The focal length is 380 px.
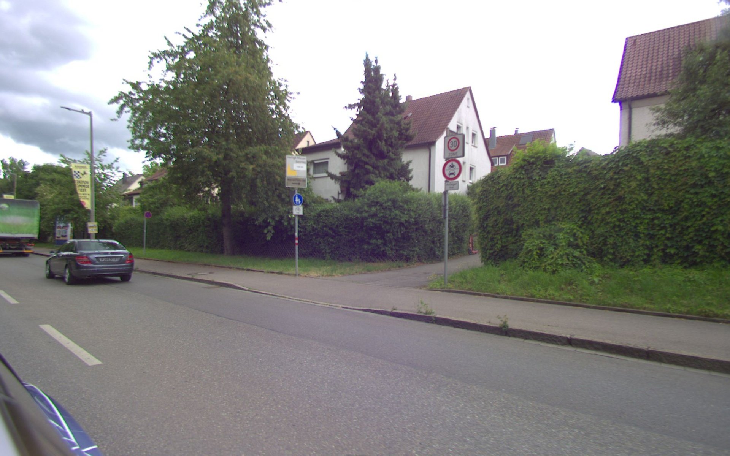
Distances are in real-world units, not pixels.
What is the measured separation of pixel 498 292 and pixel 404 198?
774 cm

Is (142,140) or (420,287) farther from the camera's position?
(142,140)

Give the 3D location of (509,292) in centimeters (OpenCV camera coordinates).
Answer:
(347, 147, 877)

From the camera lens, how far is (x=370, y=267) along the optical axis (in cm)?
1502

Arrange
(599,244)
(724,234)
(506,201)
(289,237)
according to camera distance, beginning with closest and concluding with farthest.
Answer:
(724,234)
(599,244)
(506,201)
(289,237)

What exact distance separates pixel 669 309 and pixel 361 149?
13128mm

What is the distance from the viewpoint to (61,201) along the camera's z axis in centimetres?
3510

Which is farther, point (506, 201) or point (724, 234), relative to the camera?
point (506, 201)

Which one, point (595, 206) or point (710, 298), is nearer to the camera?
point (710, 298)

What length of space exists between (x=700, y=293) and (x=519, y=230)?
15.7 feet

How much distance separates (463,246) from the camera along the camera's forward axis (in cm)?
2101

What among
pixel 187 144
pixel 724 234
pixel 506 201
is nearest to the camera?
pixel 724 234

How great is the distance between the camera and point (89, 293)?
10.1m

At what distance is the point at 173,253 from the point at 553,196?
73.9 ft

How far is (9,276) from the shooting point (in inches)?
555

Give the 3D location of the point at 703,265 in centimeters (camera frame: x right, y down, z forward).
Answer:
(738, 82, 813)

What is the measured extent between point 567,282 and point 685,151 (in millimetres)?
3777

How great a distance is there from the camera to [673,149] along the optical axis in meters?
8.58

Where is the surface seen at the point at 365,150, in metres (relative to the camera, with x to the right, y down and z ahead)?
(0.31, -3.46, 17.67)

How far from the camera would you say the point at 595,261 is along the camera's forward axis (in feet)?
30.4

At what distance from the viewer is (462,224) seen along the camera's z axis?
67.4 ft

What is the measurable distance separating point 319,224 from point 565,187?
10.4 m

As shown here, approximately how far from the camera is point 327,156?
27144 millimetres
